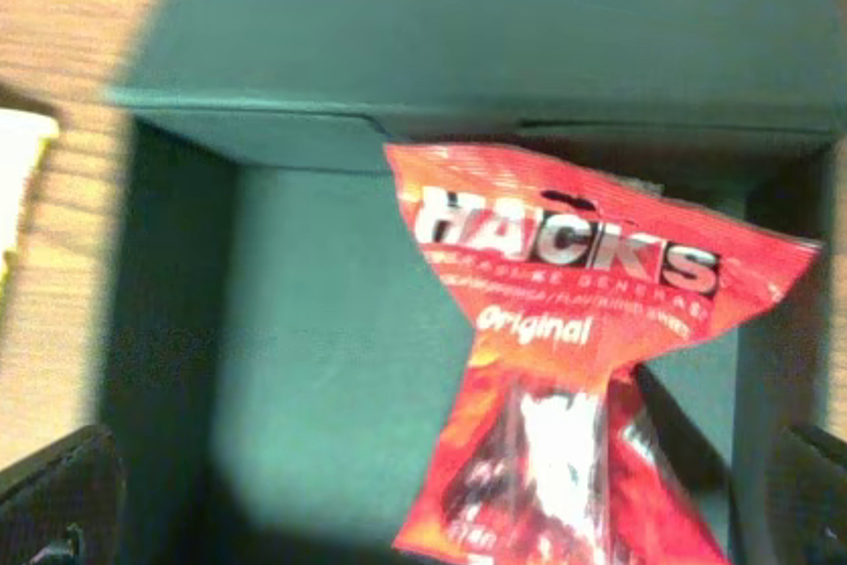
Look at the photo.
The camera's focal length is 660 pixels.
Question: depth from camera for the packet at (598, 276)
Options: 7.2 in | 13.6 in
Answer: 7.2 in

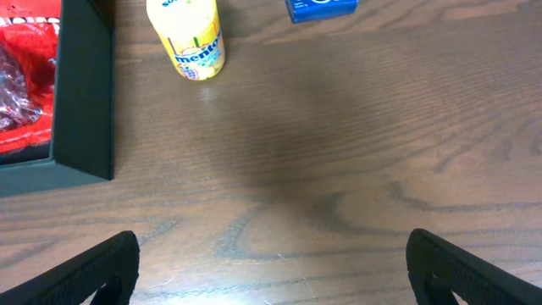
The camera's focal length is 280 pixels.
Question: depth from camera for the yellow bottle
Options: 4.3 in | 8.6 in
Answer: 8.6 in

